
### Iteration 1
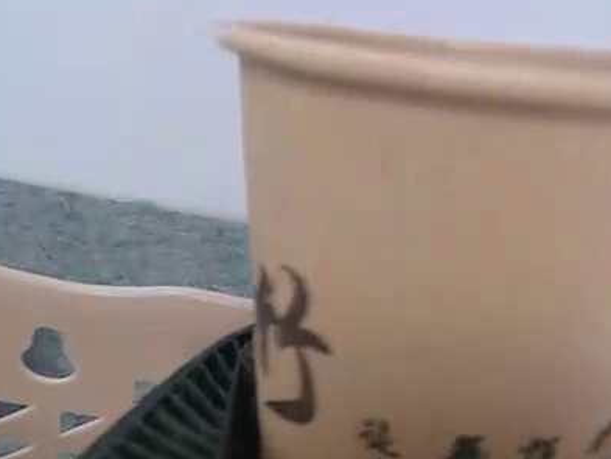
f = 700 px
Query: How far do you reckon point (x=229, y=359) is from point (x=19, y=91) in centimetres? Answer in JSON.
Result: {"value_cm": 30.7}
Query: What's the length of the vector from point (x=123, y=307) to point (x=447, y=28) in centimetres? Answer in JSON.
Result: {"value_cm": 25.9}

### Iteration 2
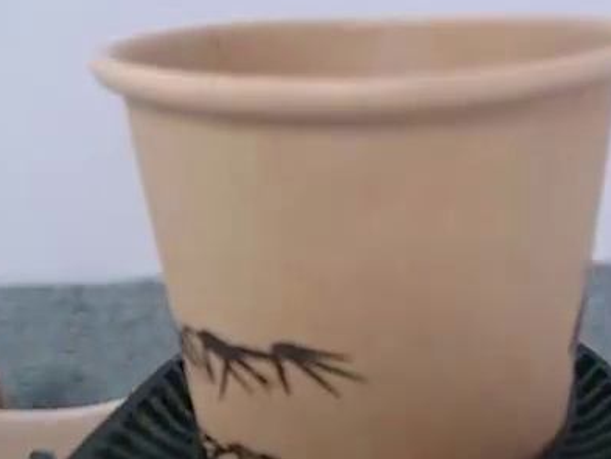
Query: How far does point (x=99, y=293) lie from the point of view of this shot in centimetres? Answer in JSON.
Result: {"value_cm": 43.5}
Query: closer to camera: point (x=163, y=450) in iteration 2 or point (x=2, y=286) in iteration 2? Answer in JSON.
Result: {"value": "point (x=163, y=450) in iteration 2"}

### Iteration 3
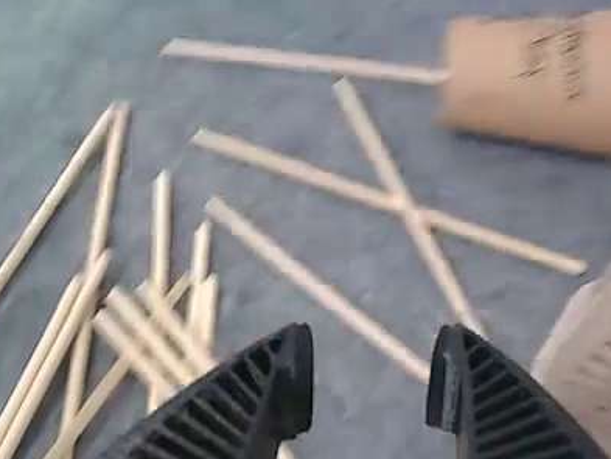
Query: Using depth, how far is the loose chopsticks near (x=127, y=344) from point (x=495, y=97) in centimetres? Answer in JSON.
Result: {"value_cm": 19.2}
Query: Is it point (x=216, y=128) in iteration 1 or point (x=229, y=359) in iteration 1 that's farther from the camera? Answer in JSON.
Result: {"value": "point (x=216, y=128) in iteration 1"}
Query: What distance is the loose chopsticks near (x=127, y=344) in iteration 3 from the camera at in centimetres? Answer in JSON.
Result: {"value_cm": 29.9}
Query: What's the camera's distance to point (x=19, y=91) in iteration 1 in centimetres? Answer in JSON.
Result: {"value_cm": 37.6}
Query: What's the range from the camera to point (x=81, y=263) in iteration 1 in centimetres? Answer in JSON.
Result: {"value_cm": 35.2}
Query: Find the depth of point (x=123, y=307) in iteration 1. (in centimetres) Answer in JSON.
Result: {"value_cm": 15.0}
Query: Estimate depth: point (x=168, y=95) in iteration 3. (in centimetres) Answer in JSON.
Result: {"value_cm": 35.9}
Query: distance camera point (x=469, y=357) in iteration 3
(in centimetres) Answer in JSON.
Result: {"value_cm": 11.7}
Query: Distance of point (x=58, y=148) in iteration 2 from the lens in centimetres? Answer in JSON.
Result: {"value_cm": 40.1}
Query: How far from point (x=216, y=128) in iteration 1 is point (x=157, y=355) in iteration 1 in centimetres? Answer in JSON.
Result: {"value_cm": 25.0}
